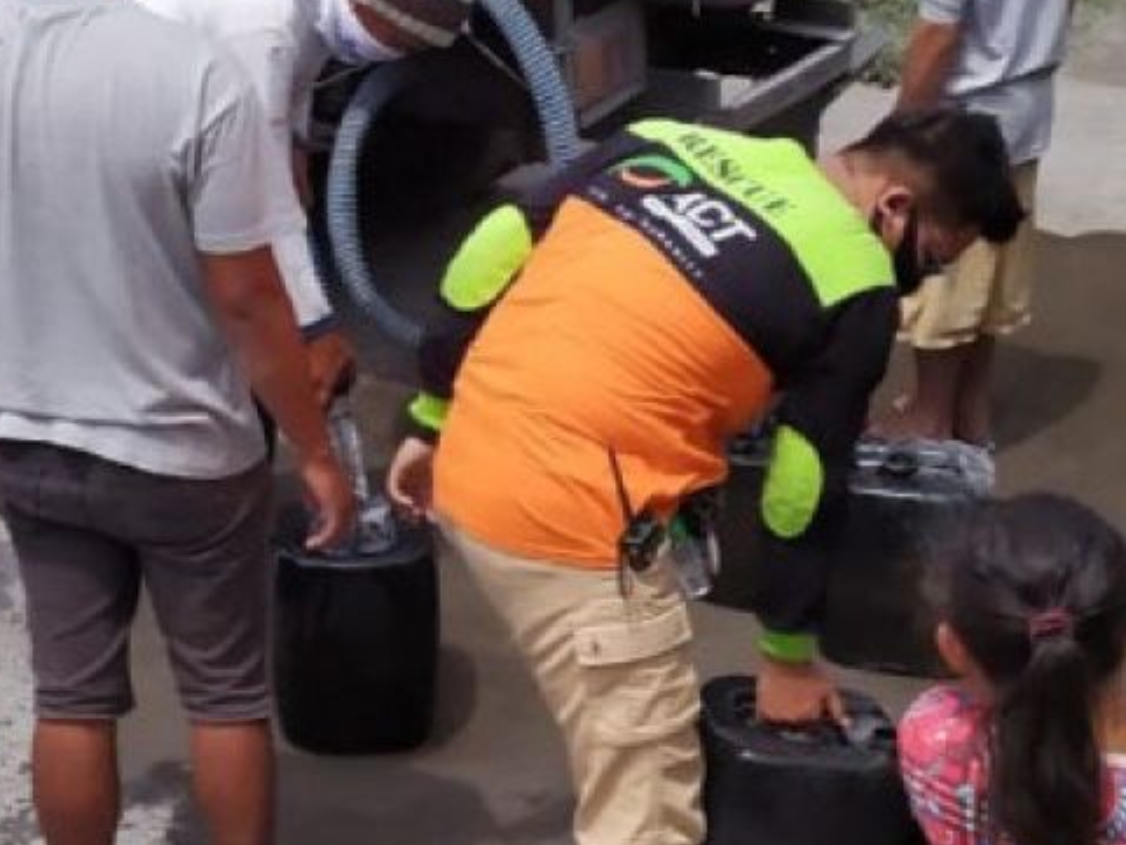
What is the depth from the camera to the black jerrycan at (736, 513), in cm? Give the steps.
Edge pixels: (744, 438), (742, 613)
Real size across the view ≈ 35.9 cm
Size in pixels = √((744 - 742)² + (613 - 438)²) = 175 px
Focal length ≈ 2500 px
Depth = focal length × real size / size in pixels = 2500 × 35.9 / 175 = 512.9 cm
